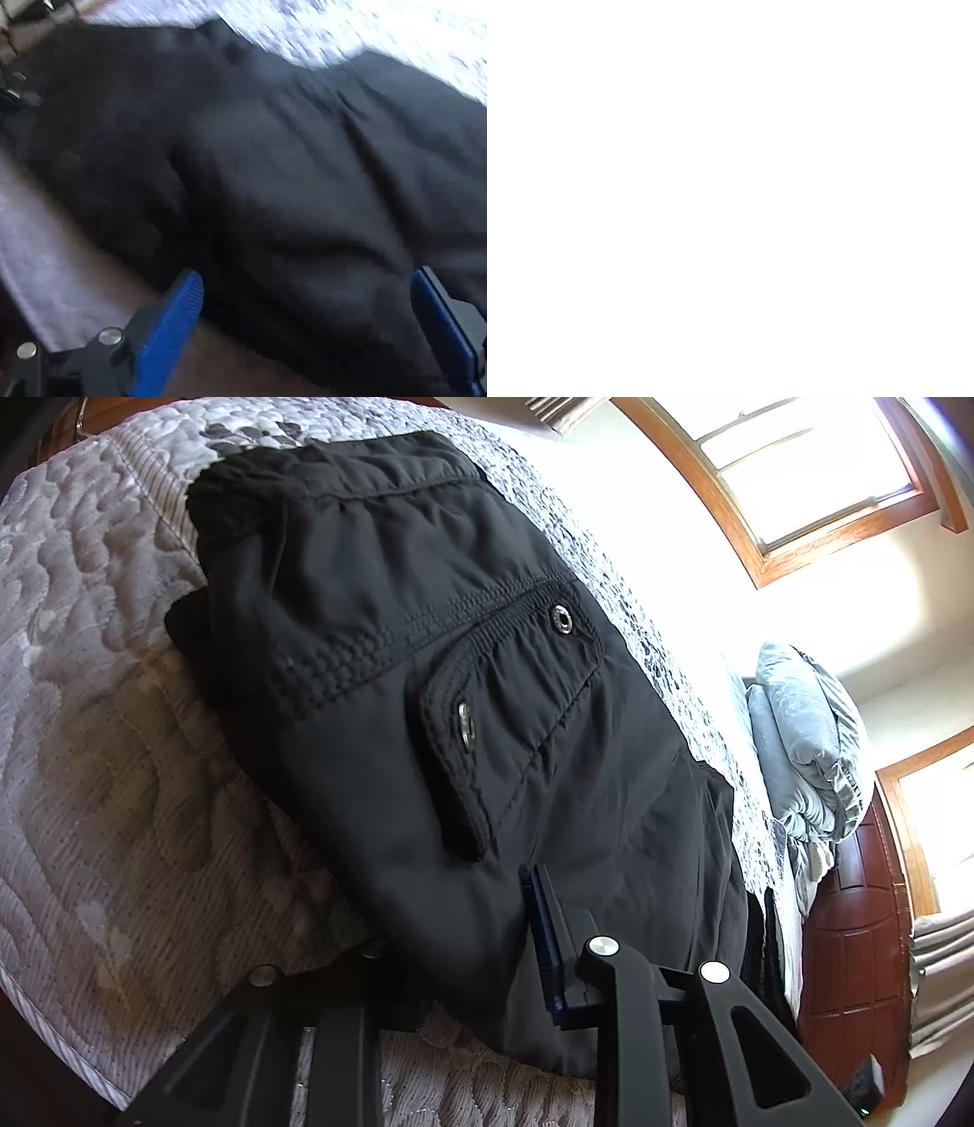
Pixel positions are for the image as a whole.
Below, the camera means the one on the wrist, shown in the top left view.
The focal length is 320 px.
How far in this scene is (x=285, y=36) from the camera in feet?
1.341

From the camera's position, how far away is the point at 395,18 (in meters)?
0.447

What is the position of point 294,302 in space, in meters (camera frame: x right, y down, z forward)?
(0.023, 0.049, 0.144)

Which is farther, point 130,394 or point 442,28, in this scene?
point 442,28

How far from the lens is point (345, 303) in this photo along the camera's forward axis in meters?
0.136

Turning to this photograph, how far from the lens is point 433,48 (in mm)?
370

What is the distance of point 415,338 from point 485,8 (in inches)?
31.30

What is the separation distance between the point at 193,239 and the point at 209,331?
62 mm

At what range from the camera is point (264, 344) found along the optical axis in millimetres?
165

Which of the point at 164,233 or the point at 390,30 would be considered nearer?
the point at 164,233

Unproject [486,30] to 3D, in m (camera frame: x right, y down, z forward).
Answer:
(0.446, -0.327, 0.419)

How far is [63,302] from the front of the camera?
213 millimetres

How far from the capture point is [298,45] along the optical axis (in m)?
0.389

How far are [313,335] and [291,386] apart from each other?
5.0cm

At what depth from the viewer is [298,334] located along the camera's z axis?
0.475ft

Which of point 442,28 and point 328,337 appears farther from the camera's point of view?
point 442,28

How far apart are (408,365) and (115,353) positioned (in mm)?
119
